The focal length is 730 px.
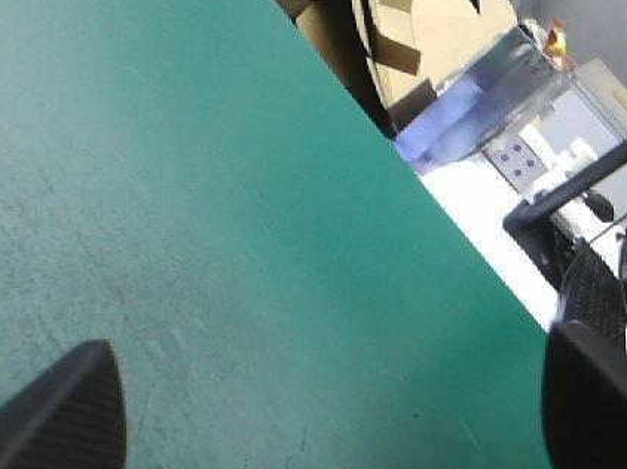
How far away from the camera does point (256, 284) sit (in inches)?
21.70

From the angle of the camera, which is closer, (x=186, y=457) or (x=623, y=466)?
(x=623, y=466)

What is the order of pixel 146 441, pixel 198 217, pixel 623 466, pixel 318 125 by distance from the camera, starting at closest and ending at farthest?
pixel 623 466 → pixel 146 441 → pixel 198 217 → pixel 318 125

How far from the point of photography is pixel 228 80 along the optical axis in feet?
2.40

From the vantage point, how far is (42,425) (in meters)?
0.09

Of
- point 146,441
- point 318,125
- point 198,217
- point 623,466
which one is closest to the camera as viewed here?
point 623,466

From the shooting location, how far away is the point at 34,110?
495 millimetres

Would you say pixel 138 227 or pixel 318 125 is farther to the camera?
pixel 318 125

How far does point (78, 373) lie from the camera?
0.10 m

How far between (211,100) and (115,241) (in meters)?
0.25

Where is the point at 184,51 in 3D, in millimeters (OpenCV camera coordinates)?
(-125, -178, 706)

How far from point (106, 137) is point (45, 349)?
0.643 feet

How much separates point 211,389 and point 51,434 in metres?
0.37

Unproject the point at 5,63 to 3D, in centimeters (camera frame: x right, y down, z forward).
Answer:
(-21.1, -11.8, 50.4)

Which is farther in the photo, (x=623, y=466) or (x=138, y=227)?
(x=138, y=227)

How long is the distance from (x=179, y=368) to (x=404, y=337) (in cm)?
26.7

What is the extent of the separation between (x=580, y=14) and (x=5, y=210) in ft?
11.85

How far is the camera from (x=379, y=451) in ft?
1.74

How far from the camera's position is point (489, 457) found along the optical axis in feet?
2.06

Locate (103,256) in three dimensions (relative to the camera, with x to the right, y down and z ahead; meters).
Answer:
(-0.130, 0.013, 0.457)

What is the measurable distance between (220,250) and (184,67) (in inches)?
8.87

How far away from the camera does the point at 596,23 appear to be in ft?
11.48

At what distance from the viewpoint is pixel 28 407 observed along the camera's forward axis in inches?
3.81
